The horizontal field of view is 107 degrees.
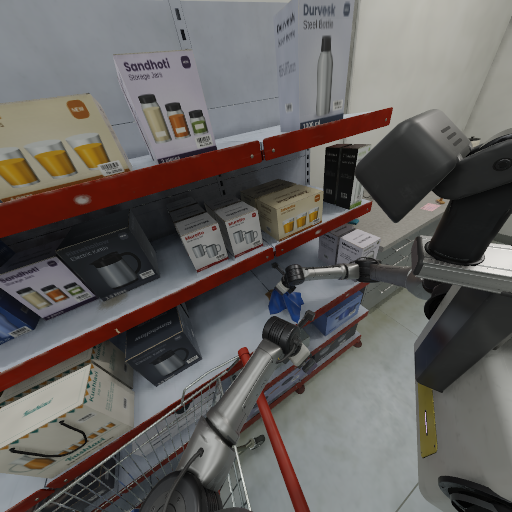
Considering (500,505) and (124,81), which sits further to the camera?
(124,81)

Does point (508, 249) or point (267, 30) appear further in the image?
point (267, 30)

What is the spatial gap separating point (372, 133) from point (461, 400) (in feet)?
5.96

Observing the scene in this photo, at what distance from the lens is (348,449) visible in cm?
111.8

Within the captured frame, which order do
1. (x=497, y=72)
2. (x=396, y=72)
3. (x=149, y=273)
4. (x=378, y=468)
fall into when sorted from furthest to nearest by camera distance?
(x=497, y=72) > (x=396, y=72) > (x=378, y=468) > (x=149, y=273)

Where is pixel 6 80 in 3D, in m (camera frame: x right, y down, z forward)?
(-0.764, -0.537, 0.577)

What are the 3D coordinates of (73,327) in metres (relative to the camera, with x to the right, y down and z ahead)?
(-0.580, 0.227, 0.600)

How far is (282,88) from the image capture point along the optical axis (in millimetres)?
608

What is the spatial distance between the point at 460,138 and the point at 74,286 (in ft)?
3.13

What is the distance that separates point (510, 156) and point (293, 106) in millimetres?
611

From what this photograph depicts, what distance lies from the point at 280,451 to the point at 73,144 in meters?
0.82

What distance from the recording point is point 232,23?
76.2cm

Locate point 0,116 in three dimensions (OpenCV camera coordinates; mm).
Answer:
(-448, -245, 331)

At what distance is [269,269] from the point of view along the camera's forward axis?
1.23m

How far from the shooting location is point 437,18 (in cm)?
129.6

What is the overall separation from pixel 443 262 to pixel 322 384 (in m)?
1.54

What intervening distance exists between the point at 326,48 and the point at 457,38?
1.99m

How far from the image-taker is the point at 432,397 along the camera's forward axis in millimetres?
342

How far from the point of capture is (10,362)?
532 mm

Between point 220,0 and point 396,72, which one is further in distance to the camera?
point 396,72

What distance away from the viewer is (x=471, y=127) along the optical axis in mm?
2090

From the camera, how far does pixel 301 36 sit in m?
0.49

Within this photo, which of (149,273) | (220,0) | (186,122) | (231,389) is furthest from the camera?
(220,0)
